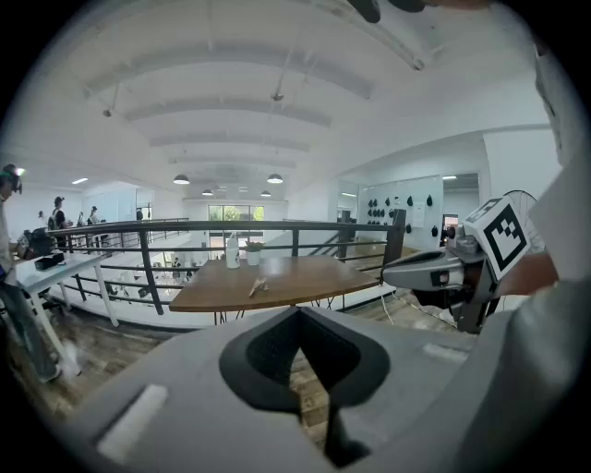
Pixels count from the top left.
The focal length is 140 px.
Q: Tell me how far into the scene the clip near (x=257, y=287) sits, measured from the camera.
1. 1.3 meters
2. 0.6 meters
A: 2
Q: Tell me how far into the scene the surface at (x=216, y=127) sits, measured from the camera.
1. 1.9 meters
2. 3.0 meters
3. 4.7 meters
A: 2
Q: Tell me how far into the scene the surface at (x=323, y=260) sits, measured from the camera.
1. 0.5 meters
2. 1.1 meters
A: 2
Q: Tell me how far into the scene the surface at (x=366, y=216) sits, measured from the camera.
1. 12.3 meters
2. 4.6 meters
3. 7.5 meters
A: 2
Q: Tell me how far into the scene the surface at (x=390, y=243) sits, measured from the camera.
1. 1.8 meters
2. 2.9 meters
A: 1
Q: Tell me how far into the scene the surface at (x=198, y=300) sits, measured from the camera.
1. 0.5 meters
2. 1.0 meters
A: 1
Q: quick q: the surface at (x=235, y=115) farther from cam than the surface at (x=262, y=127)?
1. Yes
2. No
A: 2
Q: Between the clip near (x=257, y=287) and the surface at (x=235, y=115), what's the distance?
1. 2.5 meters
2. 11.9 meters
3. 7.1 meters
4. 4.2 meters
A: 4
